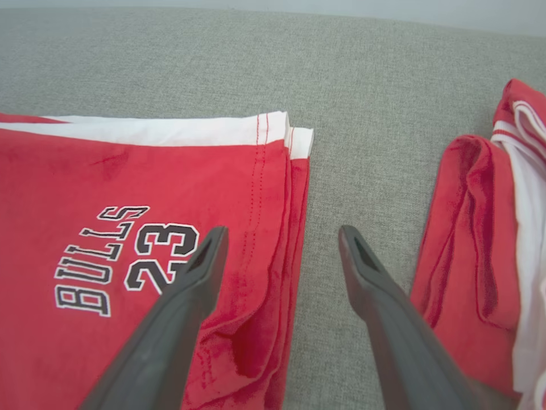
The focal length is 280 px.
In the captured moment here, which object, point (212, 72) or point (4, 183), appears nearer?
point (4, 183)

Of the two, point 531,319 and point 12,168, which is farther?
point 12,168

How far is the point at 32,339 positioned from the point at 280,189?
5.09 inches

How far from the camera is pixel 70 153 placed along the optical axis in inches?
6.57

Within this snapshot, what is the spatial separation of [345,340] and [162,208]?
0.365 ft

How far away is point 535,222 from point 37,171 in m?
0.255

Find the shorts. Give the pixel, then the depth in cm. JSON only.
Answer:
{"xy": [41, 187], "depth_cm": 16.1}

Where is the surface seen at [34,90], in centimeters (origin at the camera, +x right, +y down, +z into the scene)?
(-18.5, -8.9, 22.2)

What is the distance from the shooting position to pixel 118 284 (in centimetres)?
13.3

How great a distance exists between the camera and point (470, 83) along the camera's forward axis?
0.582 ft

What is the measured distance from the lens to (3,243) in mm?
146

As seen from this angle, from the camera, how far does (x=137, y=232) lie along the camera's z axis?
5.74 inches

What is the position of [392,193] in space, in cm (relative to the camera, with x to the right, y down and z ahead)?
(6.5, -0.6, 14.7)

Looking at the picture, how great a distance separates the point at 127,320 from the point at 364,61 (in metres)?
0.213

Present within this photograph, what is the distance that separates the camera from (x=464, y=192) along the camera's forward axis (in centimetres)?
13.6

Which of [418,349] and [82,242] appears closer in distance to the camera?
[418,349]

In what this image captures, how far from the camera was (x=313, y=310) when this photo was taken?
129mm

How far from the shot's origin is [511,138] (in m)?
0.128
